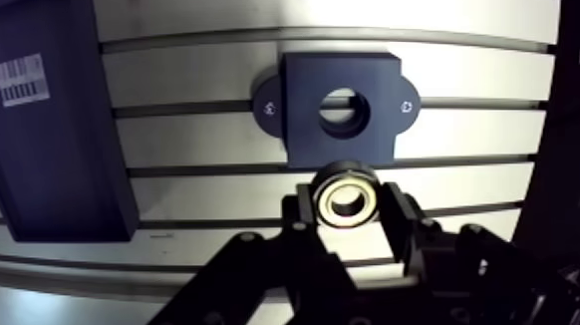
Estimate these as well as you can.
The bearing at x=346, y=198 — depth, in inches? around 7.1 inches
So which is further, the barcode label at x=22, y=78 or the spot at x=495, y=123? the spot at x=495, y=123
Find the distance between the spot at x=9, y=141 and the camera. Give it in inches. around 10.1 inches
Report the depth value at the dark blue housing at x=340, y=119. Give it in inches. around 10.6 inches
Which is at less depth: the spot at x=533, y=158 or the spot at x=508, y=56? the spot at x=508, y=56
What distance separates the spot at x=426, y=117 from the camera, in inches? around 10.9 inches
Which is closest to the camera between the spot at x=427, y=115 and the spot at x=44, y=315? the spot at x=427, y=115
